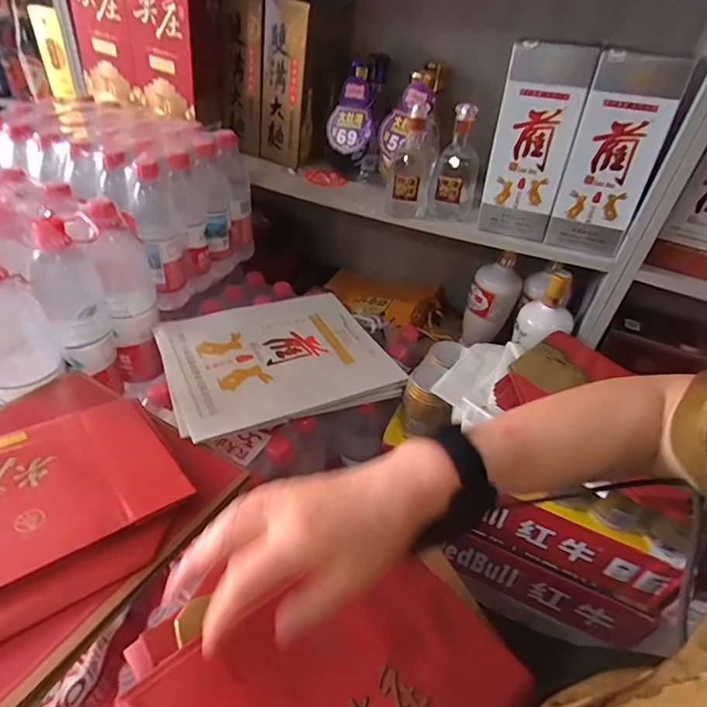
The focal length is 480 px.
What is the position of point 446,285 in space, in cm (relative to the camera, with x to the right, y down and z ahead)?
(22.1, -16.2, 114.4)

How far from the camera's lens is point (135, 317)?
0.682 metres

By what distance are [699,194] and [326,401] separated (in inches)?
21.53

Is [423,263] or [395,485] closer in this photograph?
[395,485]

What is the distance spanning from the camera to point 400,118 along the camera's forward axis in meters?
0.773

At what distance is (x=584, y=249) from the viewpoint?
0.686 meters

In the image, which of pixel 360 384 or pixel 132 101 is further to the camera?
pixel 132 101

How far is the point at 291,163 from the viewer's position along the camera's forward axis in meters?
0.894

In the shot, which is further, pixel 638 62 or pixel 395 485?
pixel 638 62

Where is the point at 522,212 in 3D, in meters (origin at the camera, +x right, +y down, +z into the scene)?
(0.249, -0.208, 0.706)

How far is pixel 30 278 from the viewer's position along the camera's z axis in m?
0.568

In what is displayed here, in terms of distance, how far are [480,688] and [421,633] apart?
2.24 inches

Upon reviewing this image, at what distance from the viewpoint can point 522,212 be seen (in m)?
0.707

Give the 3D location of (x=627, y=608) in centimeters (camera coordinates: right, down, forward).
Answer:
(35.0, 32.5, 61.3)

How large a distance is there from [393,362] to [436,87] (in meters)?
0.524

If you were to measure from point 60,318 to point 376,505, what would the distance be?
506 mm

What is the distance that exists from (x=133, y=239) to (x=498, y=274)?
58.4 centimetres

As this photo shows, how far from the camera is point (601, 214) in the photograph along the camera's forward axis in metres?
0.662

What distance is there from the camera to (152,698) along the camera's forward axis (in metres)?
0.312

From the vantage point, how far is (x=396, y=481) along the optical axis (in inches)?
12.41

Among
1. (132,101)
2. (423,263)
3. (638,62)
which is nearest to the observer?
(638,62)

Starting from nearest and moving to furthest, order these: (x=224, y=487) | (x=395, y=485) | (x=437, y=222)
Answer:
(x=395, y=485)
(x=224, y=487)
(x=437, y=222)

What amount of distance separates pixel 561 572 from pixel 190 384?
1.769 ft
